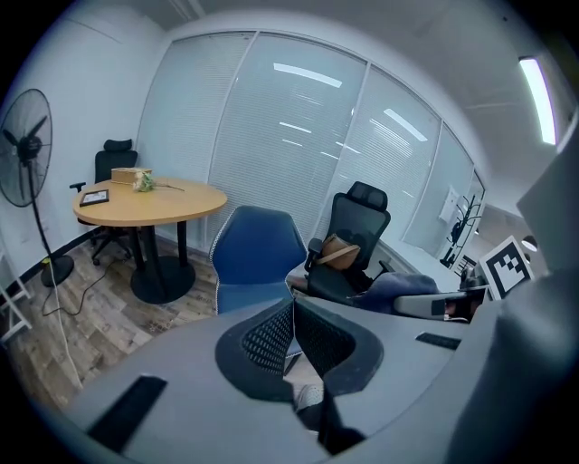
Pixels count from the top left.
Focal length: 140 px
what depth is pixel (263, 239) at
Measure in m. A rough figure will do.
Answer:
roughly 0.60 metres
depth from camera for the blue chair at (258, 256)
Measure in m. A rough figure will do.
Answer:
roughly 0.61 metres
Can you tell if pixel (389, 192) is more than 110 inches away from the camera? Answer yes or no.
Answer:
no
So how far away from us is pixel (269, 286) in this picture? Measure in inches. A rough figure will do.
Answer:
roughly 27 inches
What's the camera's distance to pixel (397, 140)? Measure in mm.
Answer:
roughly 949 millimetres
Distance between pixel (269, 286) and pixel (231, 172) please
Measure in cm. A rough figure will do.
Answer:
roughly 95 centimetres
